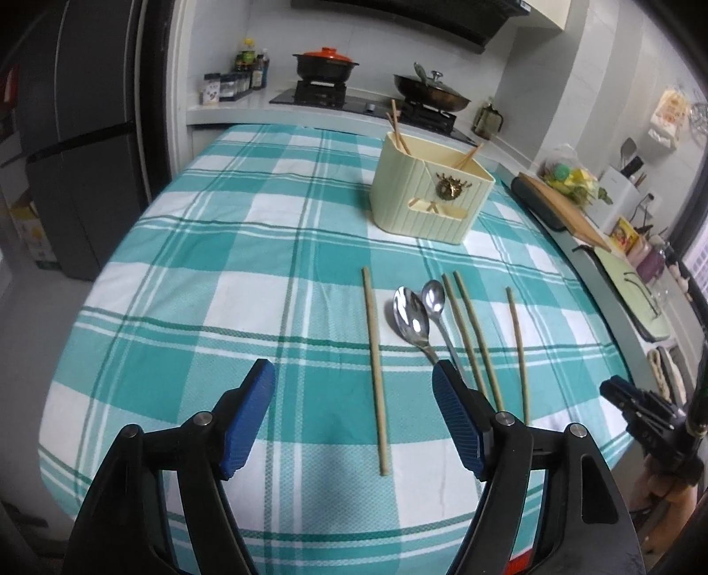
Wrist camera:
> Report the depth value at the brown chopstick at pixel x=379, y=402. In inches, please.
Somewhere near 8.7 inches.
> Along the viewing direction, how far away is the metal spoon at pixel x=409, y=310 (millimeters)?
276 millimeters, roughly.
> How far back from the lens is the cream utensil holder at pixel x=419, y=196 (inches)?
The camera is 13.9 inches from the cream utensil holder at pixel x=419, y=196.
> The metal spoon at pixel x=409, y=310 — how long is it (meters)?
Probably 0.073 meters.
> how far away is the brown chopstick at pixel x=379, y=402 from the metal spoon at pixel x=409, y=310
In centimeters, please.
Estimated: 10.0 centimeters.
